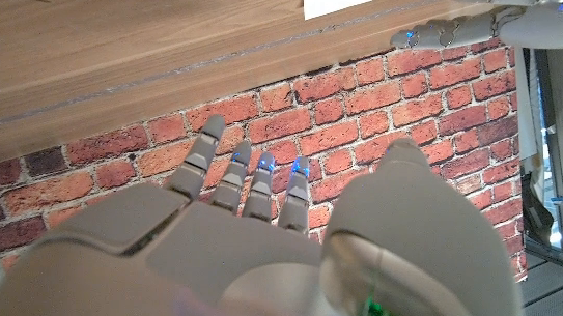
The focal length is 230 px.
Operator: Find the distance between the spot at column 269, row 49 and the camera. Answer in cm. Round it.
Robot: I'd say 38 cm.
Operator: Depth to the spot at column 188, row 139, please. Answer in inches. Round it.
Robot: 24 in or so.
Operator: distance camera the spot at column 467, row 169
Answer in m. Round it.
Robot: The depth is 0.76 m.
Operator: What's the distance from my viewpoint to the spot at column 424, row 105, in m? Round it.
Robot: 0.71 m.
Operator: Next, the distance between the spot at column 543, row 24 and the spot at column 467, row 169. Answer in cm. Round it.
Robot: Best guess: 70 cm.
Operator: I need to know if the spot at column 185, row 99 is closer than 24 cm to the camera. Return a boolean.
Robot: false
